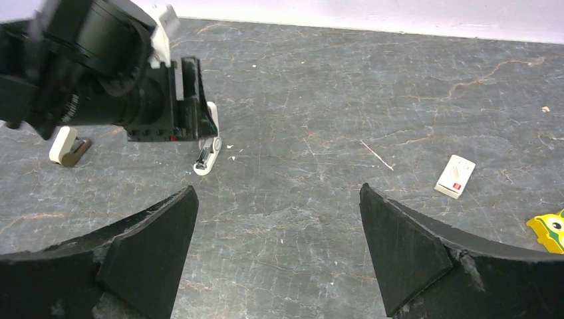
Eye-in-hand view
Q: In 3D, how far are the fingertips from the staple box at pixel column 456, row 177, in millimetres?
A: 323
